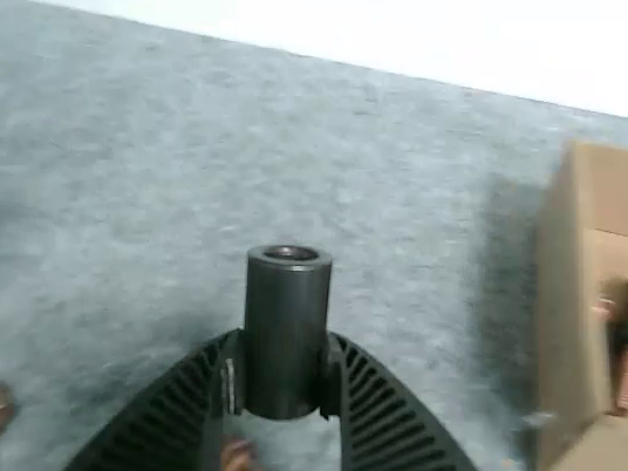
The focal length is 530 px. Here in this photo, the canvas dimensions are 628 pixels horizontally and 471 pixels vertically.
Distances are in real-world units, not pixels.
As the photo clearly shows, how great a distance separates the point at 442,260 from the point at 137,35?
1.018ft

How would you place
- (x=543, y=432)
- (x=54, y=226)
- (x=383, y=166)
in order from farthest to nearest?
(x=383, y=166)
(x=54, y=226)
(x=543, y=432)

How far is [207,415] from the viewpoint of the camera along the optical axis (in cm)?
9.2

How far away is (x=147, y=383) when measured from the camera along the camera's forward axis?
7.70 inches

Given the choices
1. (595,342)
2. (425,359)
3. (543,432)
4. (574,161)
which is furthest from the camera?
(574,161)

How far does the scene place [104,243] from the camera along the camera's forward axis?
0.249 metres

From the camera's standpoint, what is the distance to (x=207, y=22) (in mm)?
422

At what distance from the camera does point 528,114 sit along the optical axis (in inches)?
14.09

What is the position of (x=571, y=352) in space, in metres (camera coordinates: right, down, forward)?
(0.084, 0.038, 0.173)

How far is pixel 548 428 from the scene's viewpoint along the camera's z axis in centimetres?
17.6

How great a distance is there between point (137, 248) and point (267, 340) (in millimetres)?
159

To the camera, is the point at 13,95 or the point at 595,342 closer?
the point at 595,342

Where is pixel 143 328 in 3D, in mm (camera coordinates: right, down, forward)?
(-69, 38, 214)

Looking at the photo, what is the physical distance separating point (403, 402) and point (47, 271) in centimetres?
19.3

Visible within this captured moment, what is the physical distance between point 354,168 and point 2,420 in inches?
8.14

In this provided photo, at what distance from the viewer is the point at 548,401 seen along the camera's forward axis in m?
0.182

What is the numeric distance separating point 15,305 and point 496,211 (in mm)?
233

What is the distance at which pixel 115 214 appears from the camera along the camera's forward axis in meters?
0.264

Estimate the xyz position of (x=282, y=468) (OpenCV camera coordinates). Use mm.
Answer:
(-10, 77, 175)

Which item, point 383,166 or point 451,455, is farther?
point 383,166

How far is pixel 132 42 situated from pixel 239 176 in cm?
19.1

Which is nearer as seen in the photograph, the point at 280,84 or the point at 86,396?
the point at 86,396

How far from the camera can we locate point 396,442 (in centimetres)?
8.7
